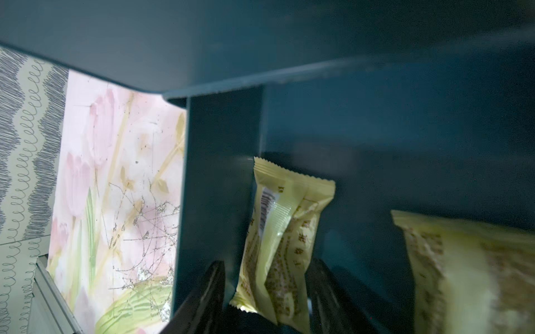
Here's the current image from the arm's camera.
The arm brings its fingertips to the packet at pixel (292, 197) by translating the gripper 0.014 metres to the right, 0.031 metres up and 0.016 metres forward.
